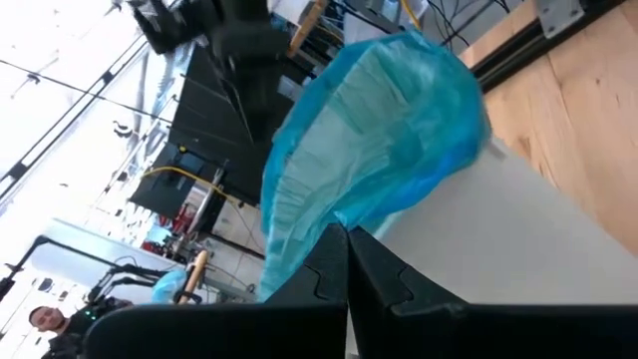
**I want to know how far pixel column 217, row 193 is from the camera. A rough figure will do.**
About 282 cm.

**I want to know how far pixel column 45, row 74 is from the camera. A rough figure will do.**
About 293 cm.

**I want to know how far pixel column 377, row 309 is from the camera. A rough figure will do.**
About 7 cm.

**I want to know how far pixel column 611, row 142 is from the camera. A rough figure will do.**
About 35 cm.

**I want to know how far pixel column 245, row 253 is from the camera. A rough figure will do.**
About 302 cm.

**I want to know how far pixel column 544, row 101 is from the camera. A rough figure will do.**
About 46 cm.

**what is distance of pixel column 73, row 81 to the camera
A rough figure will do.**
About 304 cm.

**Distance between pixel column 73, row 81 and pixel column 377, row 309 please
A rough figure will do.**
About 393 cm.

